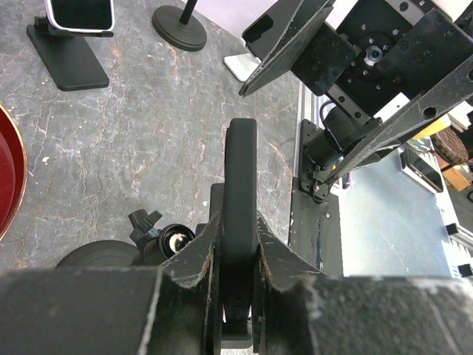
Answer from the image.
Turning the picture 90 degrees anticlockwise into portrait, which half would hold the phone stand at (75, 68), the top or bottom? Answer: bottom
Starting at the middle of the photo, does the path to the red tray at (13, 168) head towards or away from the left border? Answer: towards
